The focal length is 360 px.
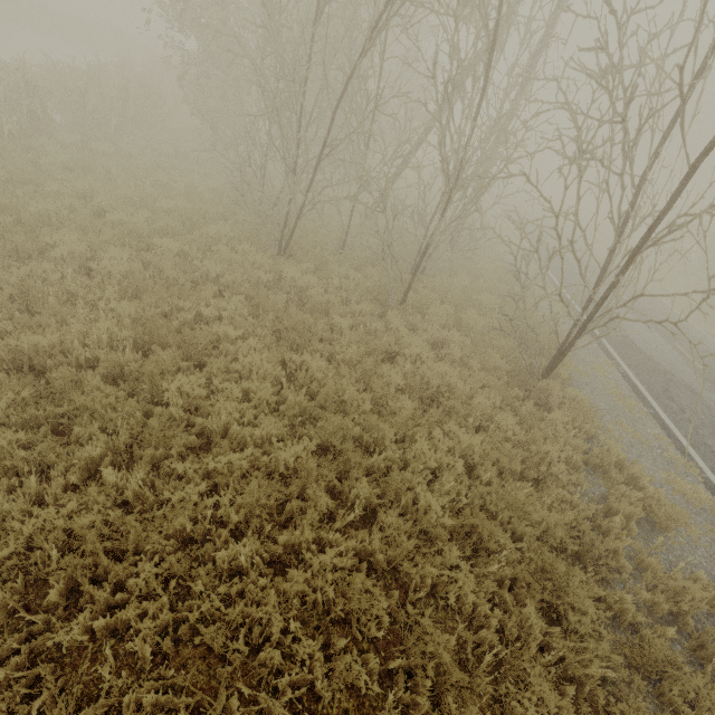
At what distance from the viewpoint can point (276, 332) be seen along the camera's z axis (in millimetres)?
6957

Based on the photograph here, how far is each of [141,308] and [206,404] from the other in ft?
8.93

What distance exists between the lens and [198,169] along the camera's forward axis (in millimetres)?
13031

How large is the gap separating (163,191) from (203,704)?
11.3m

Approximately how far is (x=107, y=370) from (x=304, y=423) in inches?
121

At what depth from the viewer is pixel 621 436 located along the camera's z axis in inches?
311

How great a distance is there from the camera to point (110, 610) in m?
3.50

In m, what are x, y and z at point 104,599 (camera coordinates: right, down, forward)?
(-2.38, 2.28, 3.37)

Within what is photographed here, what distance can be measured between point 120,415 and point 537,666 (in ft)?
18.8

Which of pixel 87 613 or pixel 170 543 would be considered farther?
pixel 170 543

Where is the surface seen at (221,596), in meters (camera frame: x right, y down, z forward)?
(-1.37, 2.40, 3.60)

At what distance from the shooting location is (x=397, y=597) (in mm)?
4340

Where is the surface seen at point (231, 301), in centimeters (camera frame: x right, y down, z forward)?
(-262, -118, 746)

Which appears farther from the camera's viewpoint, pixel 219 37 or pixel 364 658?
pixel 219 37

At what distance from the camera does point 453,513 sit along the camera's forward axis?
17.7 feet

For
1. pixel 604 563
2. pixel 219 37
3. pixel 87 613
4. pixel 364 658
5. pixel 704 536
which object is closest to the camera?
pixel 87 613

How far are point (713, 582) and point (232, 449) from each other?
774 cm

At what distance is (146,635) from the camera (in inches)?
129

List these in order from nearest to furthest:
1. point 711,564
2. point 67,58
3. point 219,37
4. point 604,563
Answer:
point 604,563 → point 711,564 → point 219,37 → point 67,58

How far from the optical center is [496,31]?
588 cm

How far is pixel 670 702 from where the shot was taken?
4090 millimetres

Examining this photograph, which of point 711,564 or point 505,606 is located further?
point 711,564
